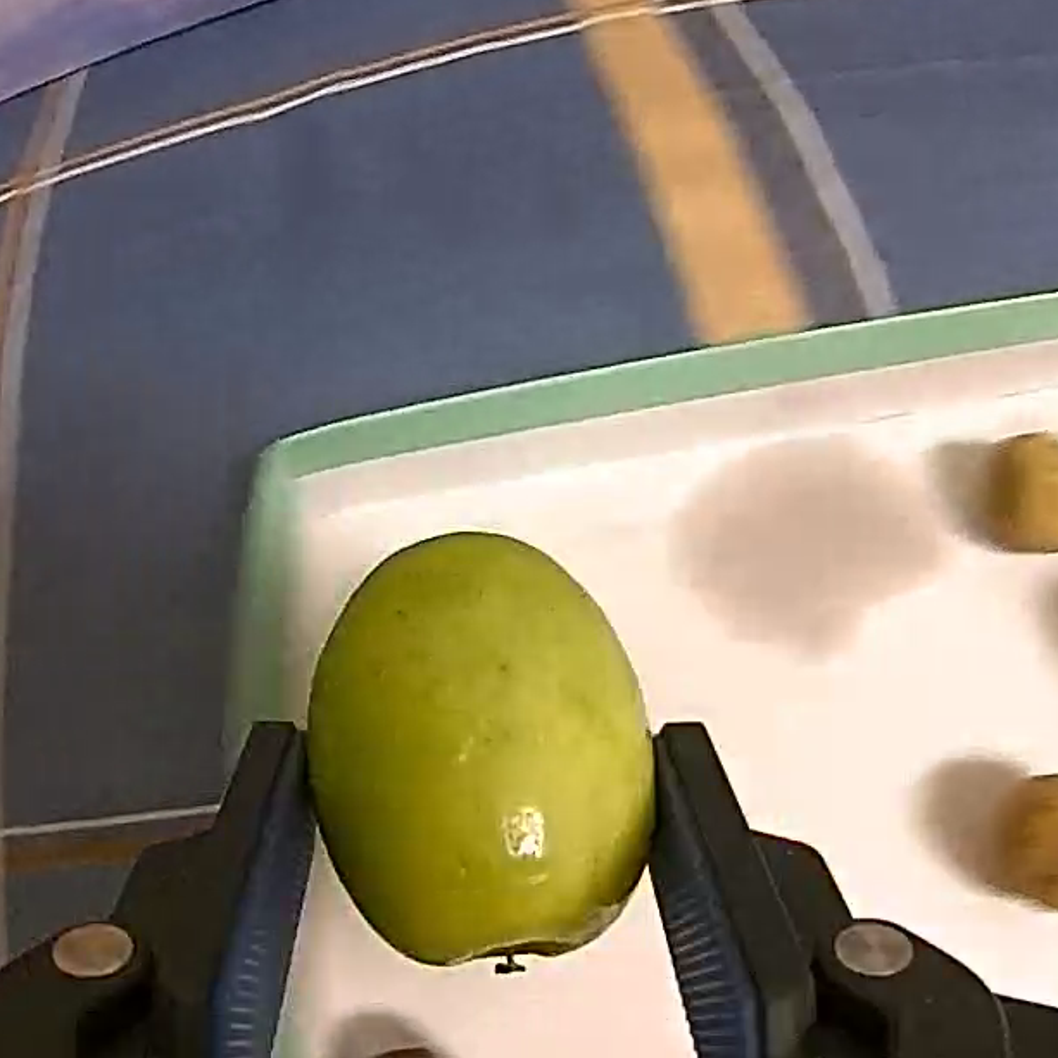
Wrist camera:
Measured across, the green fruit at (477, 715) comes to 3 centimetres.
The camera is separated from the green fruit at (477, 715) by 10 centimetres.
